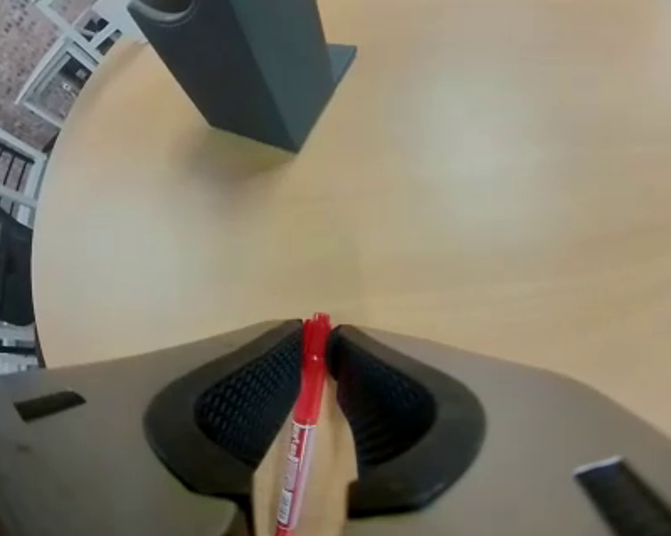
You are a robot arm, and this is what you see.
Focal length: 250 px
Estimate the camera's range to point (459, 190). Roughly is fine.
10 centimeters.
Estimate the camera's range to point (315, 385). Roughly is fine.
12 centimeters.
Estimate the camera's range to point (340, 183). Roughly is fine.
11 centimeters.
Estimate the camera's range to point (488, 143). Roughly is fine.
10 centimeters.
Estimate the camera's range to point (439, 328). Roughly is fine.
10 centimeters.
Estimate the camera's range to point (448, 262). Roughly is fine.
10 centimeters.
